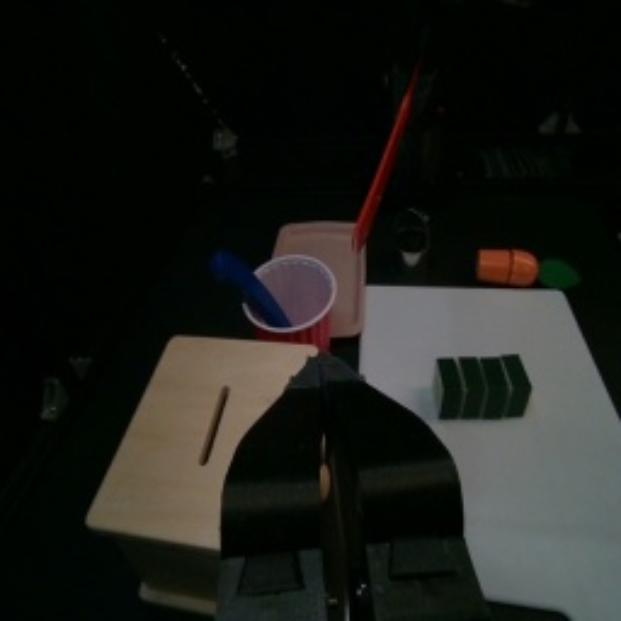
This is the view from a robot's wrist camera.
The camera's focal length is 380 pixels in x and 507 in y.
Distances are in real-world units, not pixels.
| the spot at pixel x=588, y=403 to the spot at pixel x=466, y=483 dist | 164 mm |
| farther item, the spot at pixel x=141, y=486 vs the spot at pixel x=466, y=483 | the spot at pixel x=466, y=483 |
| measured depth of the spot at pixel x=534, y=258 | 570 mm |
